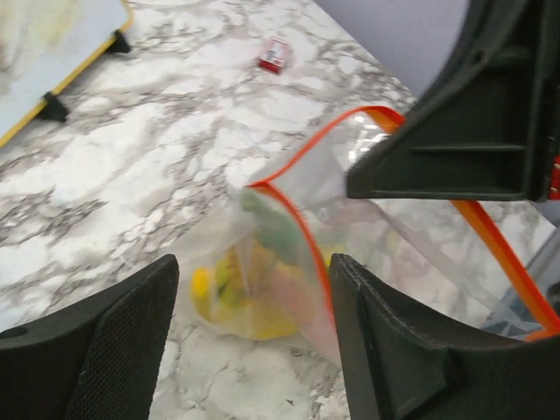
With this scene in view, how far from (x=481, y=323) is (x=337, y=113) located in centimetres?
36.1

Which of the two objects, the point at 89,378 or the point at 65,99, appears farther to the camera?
the point at 65,99

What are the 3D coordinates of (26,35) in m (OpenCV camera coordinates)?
(-0.284, -0.195, 0.416)

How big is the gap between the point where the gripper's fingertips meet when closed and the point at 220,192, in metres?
0.324

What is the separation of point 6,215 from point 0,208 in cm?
1.0

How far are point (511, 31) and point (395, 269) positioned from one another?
0.355 metres

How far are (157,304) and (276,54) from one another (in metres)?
0.571

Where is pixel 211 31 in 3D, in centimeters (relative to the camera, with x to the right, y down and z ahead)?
(-11.3, -29.3, 61.9)

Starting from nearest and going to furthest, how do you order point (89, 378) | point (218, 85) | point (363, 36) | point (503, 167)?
point (89, 378) < point (503, 167) < point (218, 85) < point (363, 36)

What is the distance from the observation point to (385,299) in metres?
0.096

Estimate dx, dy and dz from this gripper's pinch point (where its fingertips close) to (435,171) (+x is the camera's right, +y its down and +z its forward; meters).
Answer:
(0.085, -0.039, 0.036)

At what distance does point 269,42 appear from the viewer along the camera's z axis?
641 millimetres

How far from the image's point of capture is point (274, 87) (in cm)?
59.2

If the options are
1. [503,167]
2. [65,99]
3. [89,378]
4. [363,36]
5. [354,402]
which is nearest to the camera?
[89,378]

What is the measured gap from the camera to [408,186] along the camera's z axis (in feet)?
0.614

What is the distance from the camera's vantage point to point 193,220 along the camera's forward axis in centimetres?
43.4

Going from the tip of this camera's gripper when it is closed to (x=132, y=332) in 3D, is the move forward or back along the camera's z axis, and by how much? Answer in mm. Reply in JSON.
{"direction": "back", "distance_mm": 53}

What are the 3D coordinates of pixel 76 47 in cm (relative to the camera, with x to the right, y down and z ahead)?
(-25.3, -20.1, 46.4)

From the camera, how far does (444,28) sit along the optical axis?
641 millimetres

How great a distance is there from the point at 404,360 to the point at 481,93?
0.149 m

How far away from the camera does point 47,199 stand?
0.396m

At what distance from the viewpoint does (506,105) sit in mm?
173

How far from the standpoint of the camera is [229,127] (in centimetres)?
52.2

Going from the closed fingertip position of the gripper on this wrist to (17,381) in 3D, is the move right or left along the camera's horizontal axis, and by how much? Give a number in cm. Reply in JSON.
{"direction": "left", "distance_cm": 2.7}

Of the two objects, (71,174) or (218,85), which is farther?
(218,85)

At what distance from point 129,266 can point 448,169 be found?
320 millimetres

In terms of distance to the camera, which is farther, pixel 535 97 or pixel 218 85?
pixel 218 85
